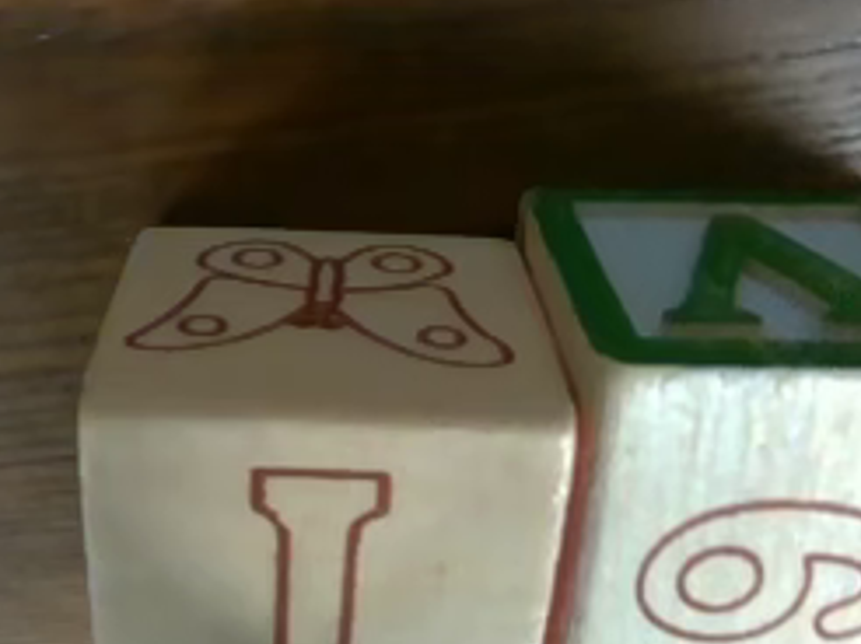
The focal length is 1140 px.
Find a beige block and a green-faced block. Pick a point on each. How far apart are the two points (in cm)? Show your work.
Beige block: at (327, 544), depth ≈ 7.2 cm
Green-faced block: at (803, 470), depth ≈ 6.8 cm
Difference in the image plane ≈ 2.9 cm
Depth difference = 7.2 - 6.8 = 0.4 cm
Distance = sqrt(difference in the image plane^2 + depth difference^2) = sqrt(2.9^2 + 0.4^2) = 2.9 cm
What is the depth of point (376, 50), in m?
0.09
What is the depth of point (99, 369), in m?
0.07
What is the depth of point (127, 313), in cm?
7.9
